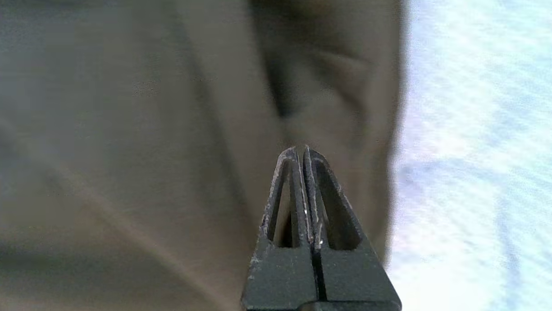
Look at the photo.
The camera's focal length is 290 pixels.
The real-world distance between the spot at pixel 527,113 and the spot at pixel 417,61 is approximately 7.4 cm.
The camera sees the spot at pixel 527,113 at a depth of 17.2 cm.
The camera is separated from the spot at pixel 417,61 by 17.3 cm.
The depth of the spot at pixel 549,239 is 18.9 cm.
